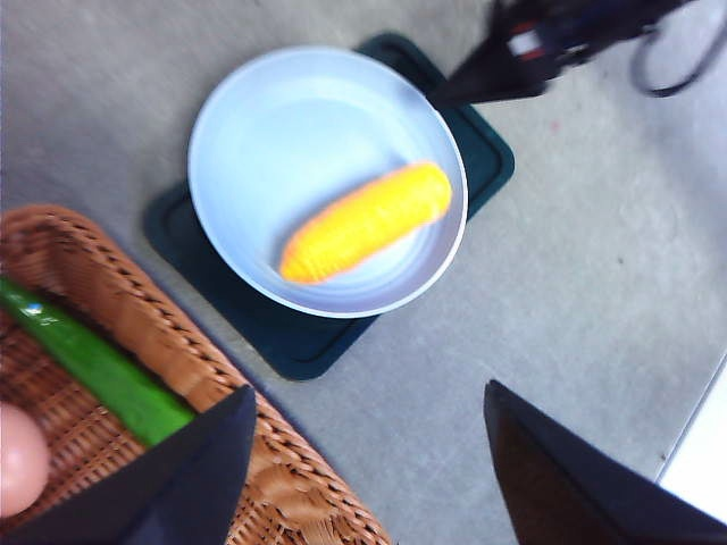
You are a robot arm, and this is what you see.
The green pepper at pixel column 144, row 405 — how much sideways and how much up or down to line up?
=> Move the gripper 13.0 centimeters left and 10.2 centimeters down.
Relative to my gripper, is the brown woven wicker basket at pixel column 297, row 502 on the left or the right?
=> left
Is the corn leftward or rightward of the gripper?
=> Left, judging by the image.
For alignment with the brown woven wicker basket, how much vertical motion in the tool frame does the gripper need?
=> About 16.4 centimeters down.
